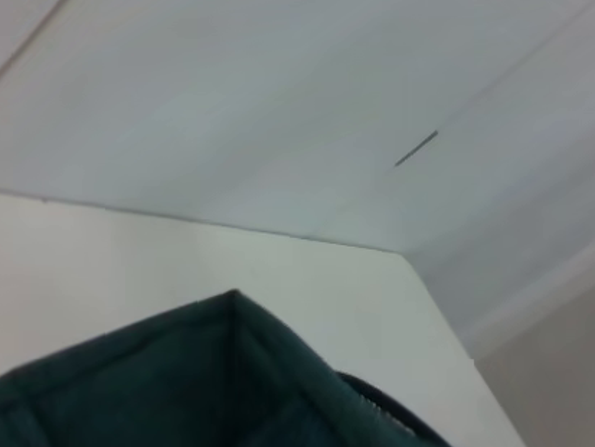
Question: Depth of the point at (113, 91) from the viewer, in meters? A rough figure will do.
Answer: 0.44m

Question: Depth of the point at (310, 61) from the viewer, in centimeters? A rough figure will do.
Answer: 51cm

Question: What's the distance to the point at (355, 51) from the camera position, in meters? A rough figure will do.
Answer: 0.52m

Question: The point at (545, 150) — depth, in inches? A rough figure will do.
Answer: 33in

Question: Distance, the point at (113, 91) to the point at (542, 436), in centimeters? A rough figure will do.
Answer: 133cm

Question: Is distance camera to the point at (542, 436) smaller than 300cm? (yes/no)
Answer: yes

